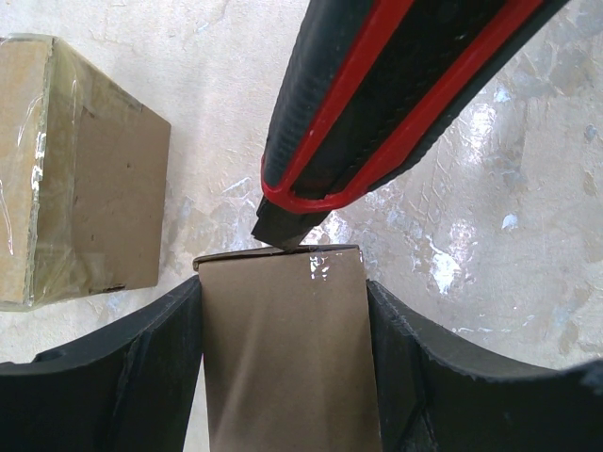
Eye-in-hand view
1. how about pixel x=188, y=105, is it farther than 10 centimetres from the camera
Yes
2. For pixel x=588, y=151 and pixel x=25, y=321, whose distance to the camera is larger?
Pixel x=25, y=321
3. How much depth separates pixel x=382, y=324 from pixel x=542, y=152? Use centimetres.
10.0 centimetres
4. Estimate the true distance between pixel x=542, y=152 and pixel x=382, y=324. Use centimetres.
17.0 centimetres
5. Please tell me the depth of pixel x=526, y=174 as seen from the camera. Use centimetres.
21.6 centimetres
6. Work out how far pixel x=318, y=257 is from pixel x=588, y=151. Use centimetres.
18.8 centimetres
